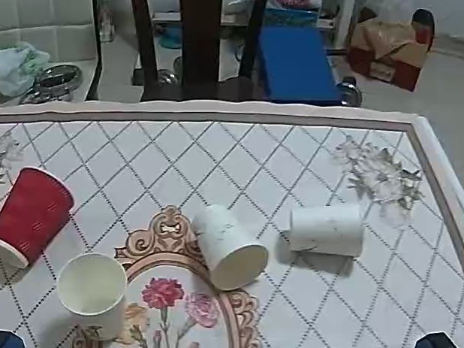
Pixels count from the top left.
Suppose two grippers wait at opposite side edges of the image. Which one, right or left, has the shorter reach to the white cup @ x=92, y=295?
left

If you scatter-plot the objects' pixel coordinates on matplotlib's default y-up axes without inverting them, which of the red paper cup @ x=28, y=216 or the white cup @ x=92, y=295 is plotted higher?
the white cup

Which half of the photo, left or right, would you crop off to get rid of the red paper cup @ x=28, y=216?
left

